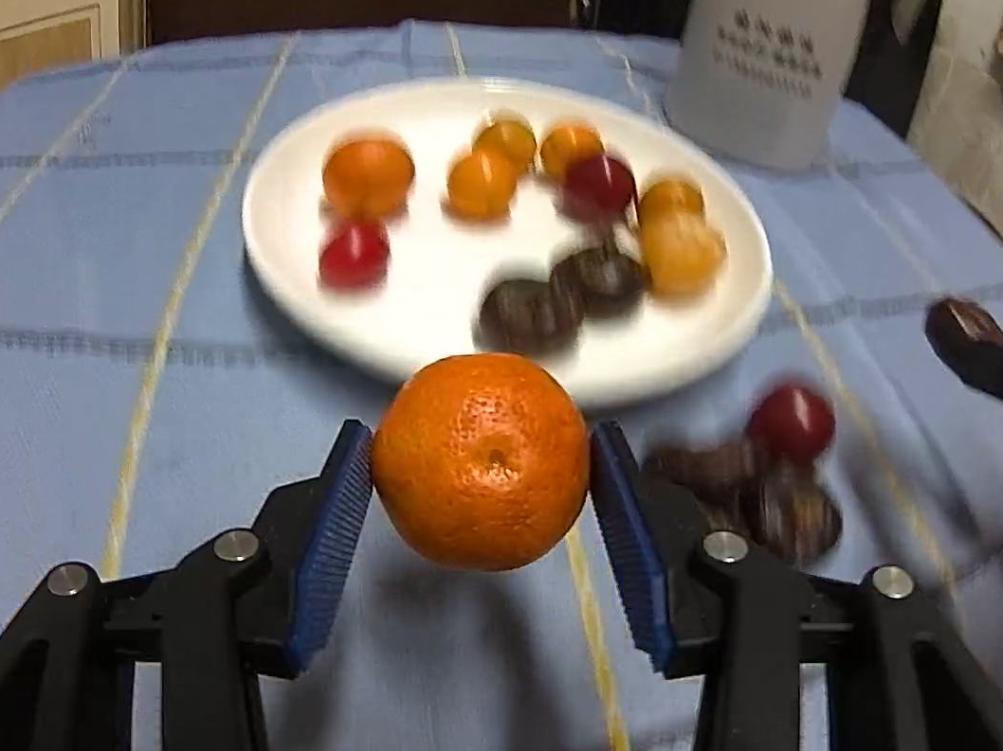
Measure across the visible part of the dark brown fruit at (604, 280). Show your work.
Real size ≈ 3.5 cm
Edges: (575, 251), (632, 308)
Size in pixels = √((632 − 575)² + (308 − 251)²) = 81 px
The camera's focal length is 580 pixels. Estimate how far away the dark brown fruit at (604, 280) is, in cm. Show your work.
Depth = focal length × real size / size in pixels = 580 × 3.5 / 81 = 25.1 cm
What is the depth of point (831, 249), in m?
0.34
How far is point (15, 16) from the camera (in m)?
0.77
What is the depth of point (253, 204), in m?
0.25
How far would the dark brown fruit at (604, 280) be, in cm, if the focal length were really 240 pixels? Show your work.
Depth = focal length × real size / size in pixels = 240 × 3.5 / 81 = 10.4 cm
